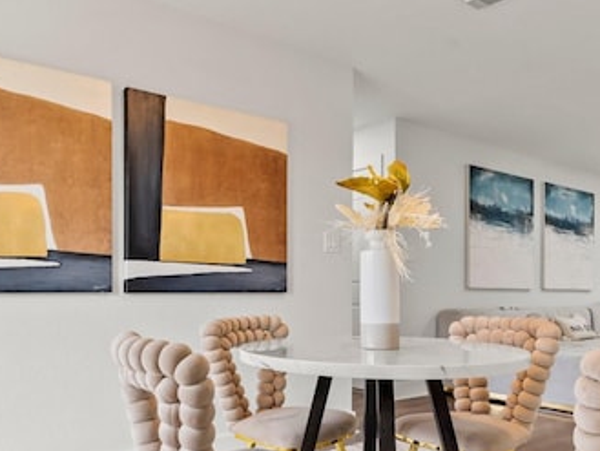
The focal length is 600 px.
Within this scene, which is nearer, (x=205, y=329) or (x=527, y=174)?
(x=205, y=329)

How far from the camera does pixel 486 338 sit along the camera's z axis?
2.25 meters

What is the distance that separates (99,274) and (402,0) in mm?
1964

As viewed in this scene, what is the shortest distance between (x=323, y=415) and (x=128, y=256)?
4.32 ft

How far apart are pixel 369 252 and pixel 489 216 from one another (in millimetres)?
4227

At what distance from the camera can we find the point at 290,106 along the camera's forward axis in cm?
361

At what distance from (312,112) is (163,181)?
1172 millimetres

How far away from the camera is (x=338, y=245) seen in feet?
12.3

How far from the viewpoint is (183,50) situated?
313 cm

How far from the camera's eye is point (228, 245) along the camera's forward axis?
319 centimetres

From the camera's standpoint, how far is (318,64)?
3786 millimetres

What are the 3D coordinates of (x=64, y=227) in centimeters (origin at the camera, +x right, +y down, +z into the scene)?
(-104, 1, 259)

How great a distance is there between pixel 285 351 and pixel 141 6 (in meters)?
2.07

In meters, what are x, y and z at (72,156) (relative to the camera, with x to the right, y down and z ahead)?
(-1.02, -0.31, 2.65)

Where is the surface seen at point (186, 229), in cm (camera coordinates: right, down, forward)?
(-58, 2, 303)

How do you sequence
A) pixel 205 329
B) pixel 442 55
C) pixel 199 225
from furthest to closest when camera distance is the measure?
pixel 442 55, pixel 199 225, pixel 205 329

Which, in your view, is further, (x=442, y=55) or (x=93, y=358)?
(x=442, y=55)

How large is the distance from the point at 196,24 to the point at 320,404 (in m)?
2.19

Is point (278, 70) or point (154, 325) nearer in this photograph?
point (154, 325)

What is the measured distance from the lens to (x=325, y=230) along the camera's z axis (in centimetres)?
371

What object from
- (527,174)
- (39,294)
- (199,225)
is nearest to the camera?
(39,294)

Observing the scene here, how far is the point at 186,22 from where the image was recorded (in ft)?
10.4

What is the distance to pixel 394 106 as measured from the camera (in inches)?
188
